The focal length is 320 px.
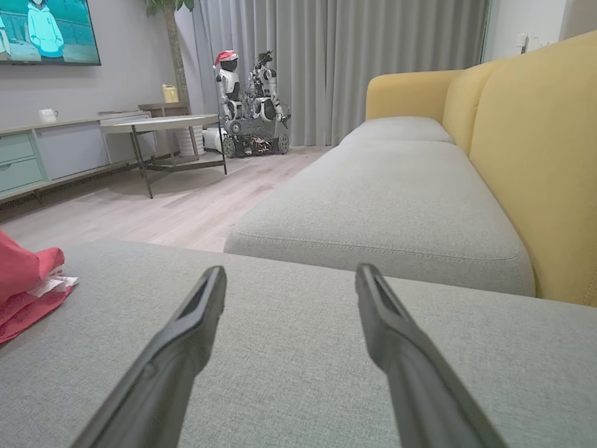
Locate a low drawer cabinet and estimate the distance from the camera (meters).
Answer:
(0, 161), 1.727 meters

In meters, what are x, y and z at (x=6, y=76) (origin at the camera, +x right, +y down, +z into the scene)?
(-1.865, -0.947, 1.981)

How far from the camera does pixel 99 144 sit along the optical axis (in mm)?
2319

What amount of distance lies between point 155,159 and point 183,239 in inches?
69.83

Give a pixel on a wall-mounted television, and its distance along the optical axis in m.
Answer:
[0, 24], 1.859 m

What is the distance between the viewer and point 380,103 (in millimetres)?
2724

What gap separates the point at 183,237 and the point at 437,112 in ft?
6.866

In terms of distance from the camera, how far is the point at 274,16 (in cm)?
351.6

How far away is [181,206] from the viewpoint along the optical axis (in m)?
1.893

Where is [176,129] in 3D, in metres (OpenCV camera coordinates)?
(-1.243, -0.955, 3.302)

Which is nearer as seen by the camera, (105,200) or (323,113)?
(105,200)

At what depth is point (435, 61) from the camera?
320.2 cm

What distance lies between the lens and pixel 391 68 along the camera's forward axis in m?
3.333

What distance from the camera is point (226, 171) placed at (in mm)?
2692

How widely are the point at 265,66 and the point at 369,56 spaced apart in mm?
1045

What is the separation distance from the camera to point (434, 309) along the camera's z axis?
12.37 inches

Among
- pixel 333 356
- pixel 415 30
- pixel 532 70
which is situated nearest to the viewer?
pixel 333 356

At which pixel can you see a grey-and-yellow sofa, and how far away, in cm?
[390,203], 65.1 cm

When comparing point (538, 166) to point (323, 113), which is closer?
point (538, 166)

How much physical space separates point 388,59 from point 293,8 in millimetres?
1109
